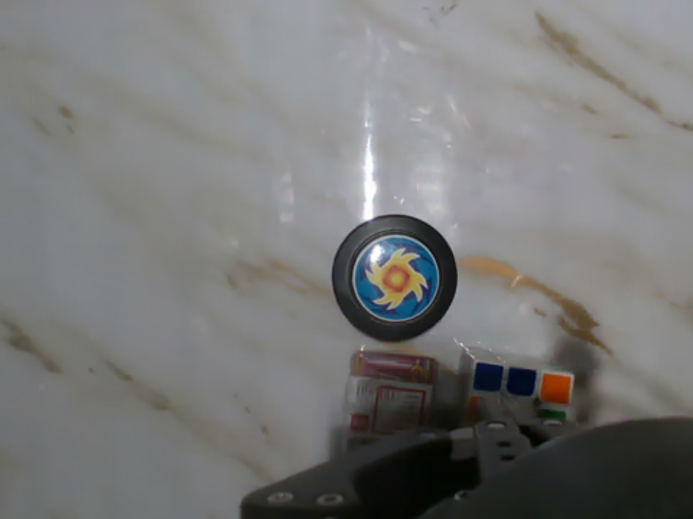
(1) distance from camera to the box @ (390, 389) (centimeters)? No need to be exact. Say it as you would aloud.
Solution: Thirty-eight centimetres
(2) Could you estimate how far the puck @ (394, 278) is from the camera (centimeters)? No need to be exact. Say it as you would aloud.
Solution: Thirty-seven centimetres
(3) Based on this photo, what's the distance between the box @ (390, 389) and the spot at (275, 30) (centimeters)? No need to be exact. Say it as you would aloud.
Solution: Twenty-three centimetres
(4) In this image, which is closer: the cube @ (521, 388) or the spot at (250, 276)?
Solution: The cube @ (521, 388)
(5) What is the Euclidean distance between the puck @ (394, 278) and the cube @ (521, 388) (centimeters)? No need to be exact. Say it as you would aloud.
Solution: Nine centimetres
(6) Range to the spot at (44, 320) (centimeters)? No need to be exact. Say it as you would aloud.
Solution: Forty-one centimetres
